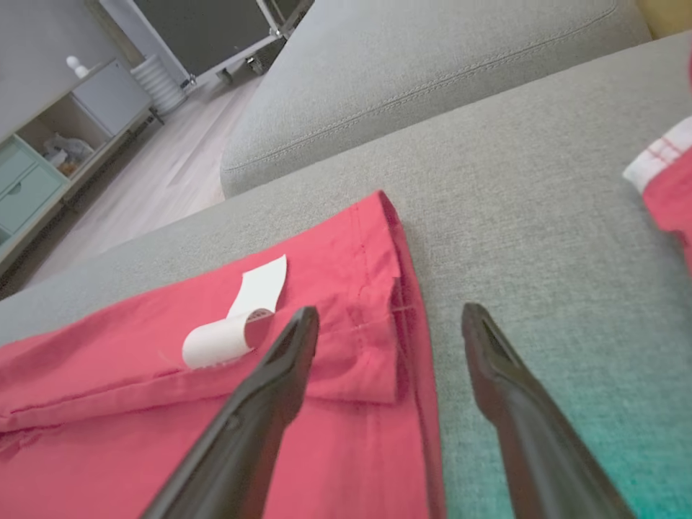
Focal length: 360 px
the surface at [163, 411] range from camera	14.5 centimetres
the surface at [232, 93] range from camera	242.6 centimetres
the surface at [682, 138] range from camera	10.4 centimetres
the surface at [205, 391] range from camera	13.1 centimetres
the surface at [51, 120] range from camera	236.8 centimetres
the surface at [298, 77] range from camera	51.7 centimetres
